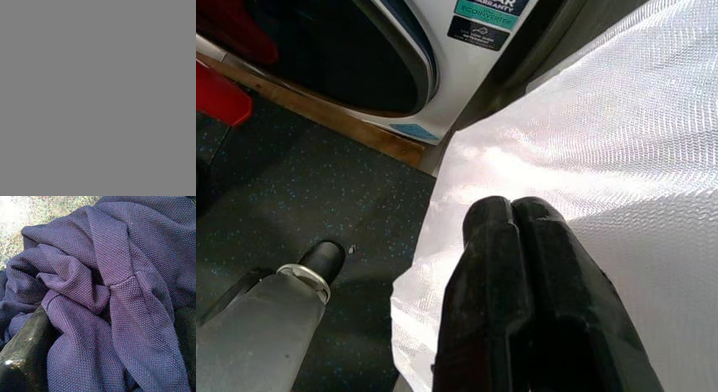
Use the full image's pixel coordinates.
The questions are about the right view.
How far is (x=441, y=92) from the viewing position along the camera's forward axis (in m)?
0.410

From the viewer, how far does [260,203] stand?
624 mm

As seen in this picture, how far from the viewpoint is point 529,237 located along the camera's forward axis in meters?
0.071

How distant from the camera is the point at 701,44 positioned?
113 millimetres

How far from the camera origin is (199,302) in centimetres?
59.9

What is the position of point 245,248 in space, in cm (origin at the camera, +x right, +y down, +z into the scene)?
(-39.1, 9.7, 61.6)

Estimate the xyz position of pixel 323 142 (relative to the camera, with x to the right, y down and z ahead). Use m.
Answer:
(-0.260, -0.105, 0.650)

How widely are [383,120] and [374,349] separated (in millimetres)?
439

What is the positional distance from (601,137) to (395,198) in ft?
1.836

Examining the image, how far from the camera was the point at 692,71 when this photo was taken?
0.369 feet

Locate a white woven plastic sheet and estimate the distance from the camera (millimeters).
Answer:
[605,144], 135 millimeters

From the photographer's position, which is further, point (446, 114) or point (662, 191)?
point (446, 114)

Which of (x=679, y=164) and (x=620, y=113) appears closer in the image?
(x=679, y=164)

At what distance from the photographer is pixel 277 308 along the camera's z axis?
0.260 metres

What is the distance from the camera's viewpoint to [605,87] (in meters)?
0.144

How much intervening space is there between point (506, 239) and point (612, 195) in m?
0.069

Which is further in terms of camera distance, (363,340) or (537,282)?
(363,340)

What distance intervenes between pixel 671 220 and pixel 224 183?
717 millimetres
